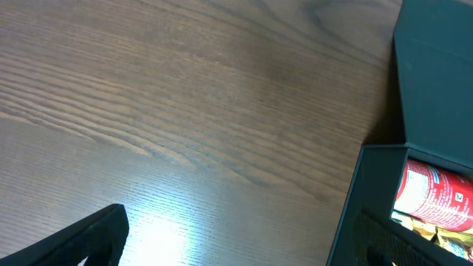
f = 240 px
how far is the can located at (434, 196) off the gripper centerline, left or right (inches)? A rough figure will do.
8 in to the right
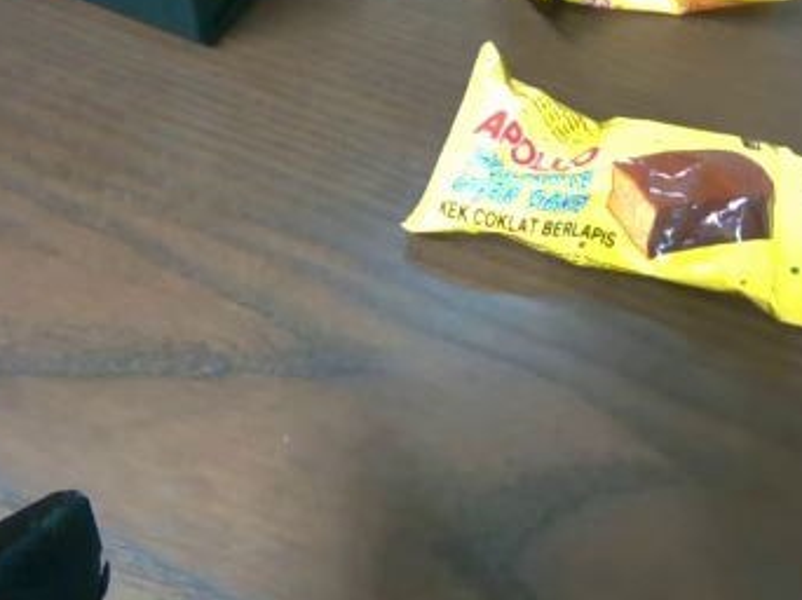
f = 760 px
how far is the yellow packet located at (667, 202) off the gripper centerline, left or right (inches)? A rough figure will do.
2 in to the right
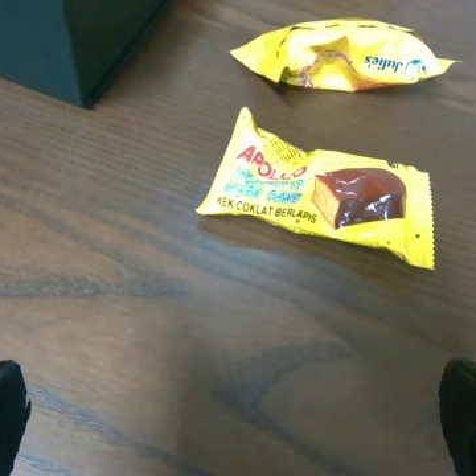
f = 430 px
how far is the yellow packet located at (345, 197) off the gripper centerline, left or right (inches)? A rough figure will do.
2 in to the right
